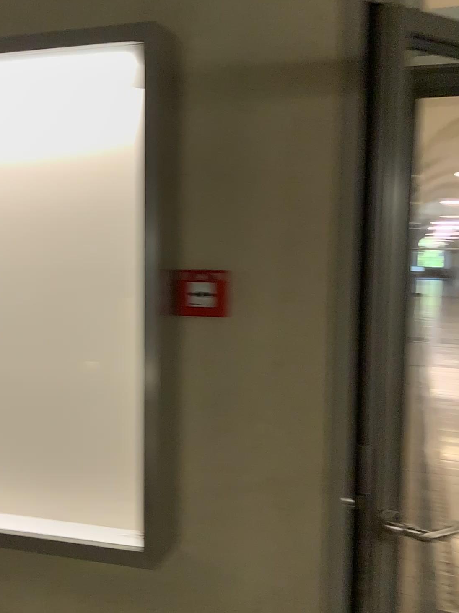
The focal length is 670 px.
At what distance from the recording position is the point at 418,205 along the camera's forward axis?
2035 millimetres

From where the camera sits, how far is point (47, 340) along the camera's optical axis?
2.06 metres

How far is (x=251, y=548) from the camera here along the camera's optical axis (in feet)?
6.41

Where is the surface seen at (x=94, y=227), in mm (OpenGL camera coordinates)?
(-405, 237, -1997)

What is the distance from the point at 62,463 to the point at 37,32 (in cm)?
133

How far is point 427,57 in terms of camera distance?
1399 mm

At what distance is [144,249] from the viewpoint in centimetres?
194

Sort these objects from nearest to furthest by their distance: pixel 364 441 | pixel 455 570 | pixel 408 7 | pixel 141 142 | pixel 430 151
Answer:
pixel 364 441 < pixel 408 7 < pixel 141 142 < pixel 430 151 < pixel 455 570

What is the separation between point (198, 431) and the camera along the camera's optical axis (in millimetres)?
1977

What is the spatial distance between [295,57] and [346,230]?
49 centimetres

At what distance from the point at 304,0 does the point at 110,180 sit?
73cm

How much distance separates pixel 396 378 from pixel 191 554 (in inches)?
37.8

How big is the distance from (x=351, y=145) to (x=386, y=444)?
2.65 ft

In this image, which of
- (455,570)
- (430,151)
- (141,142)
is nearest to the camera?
(141,142)

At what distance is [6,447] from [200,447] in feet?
2.15

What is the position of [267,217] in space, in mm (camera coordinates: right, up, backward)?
(105, 247, -1877)

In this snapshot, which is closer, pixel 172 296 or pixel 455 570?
pixel 172 296

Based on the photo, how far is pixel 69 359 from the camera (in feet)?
6.72

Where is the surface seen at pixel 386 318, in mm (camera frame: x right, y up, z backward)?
(325, -25, -1401)

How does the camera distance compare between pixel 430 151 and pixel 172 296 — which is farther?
pixel 430 151

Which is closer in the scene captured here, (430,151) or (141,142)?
(141,142)

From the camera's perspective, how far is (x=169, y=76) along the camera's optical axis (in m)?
1.83

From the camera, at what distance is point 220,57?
74.1 inches
